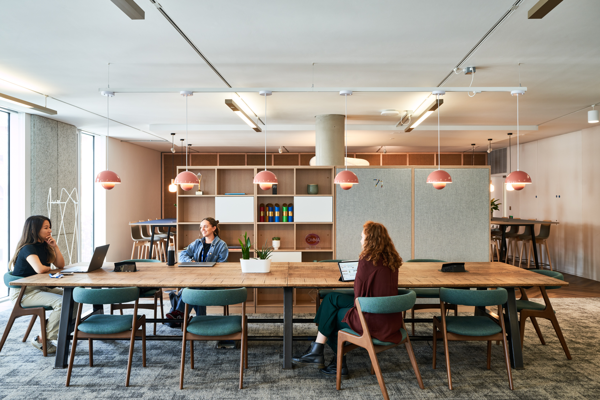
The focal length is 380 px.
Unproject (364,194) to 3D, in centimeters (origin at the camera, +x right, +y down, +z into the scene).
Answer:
(99, -8, 586)

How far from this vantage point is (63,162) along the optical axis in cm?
715

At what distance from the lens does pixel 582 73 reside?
4.40 metres

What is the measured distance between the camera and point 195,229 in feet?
20.5

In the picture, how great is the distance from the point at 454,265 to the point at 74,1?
13.4 ft

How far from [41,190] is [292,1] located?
5845 millimetres

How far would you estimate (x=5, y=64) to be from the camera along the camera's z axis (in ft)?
13.4

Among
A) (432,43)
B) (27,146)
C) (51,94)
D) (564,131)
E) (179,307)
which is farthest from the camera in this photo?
(564,131)

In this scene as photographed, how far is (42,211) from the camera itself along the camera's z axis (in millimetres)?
6488

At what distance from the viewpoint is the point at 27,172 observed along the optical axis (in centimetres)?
621

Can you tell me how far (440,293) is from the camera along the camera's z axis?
3297 mm

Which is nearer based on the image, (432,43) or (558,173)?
(432,43)

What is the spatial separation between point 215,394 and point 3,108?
5719mm

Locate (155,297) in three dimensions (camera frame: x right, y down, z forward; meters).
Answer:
(-1.66, 1.12, 4.39)

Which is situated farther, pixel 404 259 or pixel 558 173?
pixel 558 173

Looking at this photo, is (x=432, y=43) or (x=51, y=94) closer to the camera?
(x=432, y=43)

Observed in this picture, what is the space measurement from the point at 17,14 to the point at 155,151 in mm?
8894

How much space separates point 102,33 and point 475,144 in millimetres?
9221

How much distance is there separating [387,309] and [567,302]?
4.62 m

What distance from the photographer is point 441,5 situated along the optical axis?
2.89 m

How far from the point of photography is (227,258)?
16.5 ft

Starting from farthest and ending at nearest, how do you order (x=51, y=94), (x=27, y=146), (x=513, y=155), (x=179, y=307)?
(x=513, y=155)
(x=27, y=146)
(x=51, y=94)
(x=179, y=307)

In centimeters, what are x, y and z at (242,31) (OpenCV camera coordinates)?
(-51, -147, 333)
